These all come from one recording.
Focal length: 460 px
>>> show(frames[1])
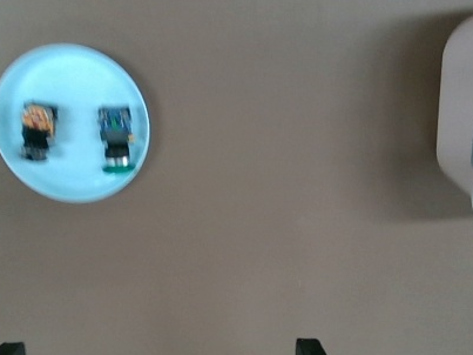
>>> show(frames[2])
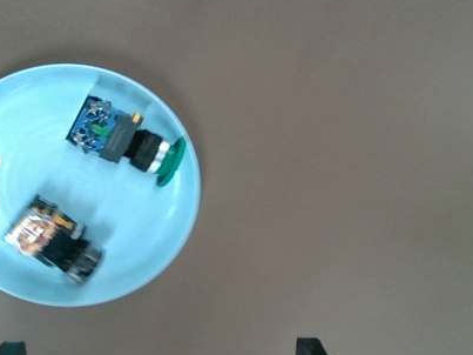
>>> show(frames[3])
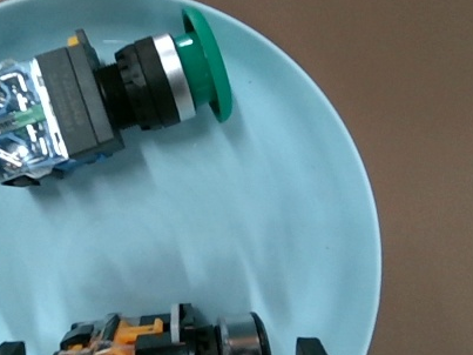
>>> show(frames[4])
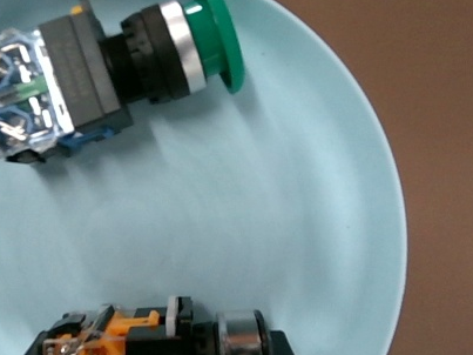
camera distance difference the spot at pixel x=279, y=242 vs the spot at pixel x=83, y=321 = 27 mm
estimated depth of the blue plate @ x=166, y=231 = 158 mm
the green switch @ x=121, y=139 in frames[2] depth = 303 mm
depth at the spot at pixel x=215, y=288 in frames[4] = 160 mm
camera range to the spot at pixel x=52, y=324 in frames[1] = 620 mm
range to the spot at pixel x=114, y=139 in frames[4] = 156 mm
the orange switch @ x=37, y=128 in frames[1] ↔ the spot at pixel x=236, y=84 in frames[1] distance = 234 mm
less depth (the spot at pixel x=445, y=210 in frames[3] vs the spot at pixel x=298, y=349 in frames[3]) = the spot at pixel x=298, y=349 in frames[3]
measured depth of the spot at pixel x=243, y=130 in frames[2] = 360 mm
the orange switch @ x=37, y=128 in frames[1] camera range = 502 mm
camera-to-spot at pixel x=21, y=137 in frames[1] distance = 528 mm
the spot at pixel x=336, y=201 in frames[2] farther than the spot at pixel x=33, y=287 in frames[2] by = 68 mm
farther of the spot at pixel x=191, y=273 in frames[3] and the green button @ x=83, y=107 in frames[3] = the spot at pixel x=191, y=273 in frames[3]
